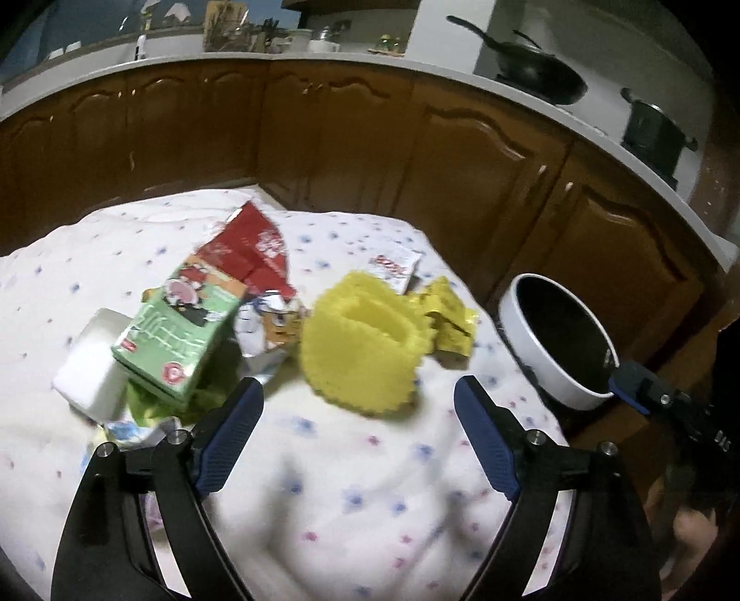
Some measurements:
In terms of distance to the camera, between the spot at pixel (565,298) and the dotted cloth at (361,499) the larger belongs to the spot at pixel (565,298).
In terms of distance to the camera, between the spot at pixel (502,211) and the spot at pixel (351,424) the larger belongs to the spot at pixel (502,211).
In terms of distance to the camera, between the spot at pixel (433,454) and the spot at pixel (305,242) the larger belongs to the spot at pixel (305,242).
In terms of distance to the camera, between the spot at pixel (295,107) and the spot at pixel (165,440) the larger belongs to the spot at pixel (295,107).
